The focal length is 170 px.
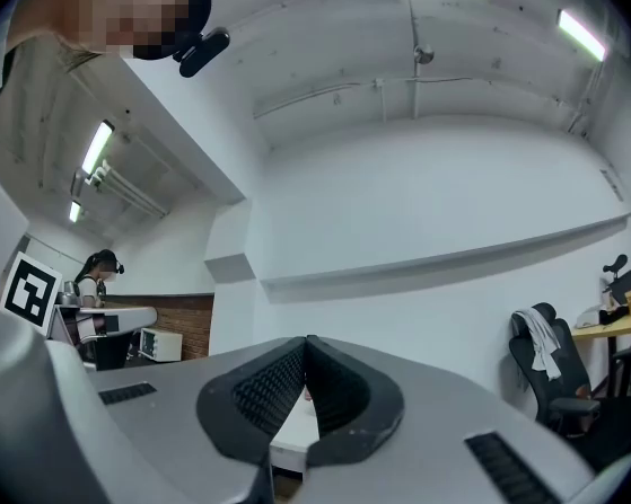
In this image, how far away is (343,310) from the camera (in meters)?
1.066

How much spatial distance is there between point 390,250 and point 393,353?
611 mm

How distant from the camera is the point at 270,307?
1.197 metres

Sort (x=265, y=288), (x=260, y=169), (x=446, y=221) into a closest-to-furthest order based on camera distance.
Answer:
1. (x=446, y=221)
2. (x=265, y=288)
3. (x=260, y=169)

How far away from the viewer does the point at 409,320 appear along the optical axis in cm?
92.7

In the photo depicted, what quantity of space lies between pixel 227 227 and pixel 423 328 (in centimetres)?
151.8

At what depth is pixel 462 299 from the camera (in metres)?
0.870

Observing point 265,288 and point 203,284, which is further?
point 203,284

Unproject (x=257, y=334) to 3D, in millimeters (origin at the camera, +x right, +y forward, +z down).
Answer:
(-369, 1008, 535)

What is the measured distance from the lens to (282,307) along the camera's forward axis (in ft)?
3.898

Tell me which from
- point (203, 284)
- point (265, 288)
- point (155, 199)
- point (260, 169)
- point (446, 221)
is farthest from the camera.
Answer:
point (155, 199)

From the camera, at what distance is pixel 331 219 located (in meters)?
1.188

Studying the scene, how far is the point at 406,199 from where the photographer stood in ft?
3.576

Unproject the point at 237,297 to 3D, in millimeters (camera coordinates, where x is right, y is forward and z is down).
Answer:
(-545, 1110, 319)

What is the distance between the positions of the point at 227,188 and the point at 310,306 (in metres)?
1.094

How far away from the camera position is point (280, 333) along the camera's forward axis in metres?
1.113

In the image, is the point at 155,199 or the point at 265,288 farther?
the point at 155,199

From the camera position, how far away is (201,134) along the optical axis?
84.5cm

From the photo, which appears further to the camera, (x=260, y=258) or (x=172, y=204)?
(x=172, y=204)

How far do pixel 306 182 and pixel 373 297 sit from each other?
107.3 centimetres

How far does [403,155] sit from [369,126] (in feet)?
2.002

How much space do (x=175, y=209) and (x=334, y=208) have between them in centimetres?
254.6

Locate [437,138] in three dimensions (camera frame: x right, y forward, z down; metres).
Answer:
(1.165, 1.255, -1.074)
